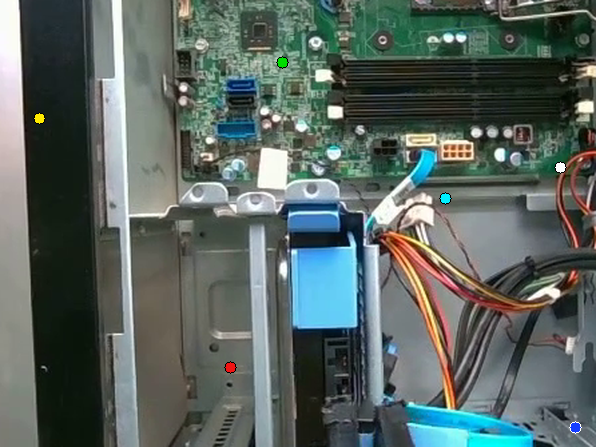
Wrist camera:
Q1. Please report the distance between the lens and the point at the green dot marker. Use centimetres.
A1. Estimated at 31.2 centimetres.

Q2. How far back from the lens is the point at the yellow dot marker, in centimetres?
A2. 15.4 centimetres or so.

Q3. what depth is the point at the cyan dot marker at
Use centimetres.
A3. Maybe 32.0 centimetres.

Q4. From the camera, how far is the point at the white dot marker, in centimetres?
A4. The point at the white dot marker sits about 30.6 centimetres away.

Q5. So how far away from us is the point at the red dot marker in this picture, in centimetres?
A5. Close to 32.8 centimetres.

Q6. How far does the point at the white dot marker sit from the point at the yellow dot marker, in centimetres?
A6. Estimated: 27.6 centimetres.

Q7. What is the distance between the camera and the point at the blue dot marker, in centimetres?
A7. Maybe 30.0 centimetres.

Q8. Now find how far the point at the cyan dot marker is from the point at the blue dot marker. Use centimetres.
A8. Best guess: 15.7 centimetres.

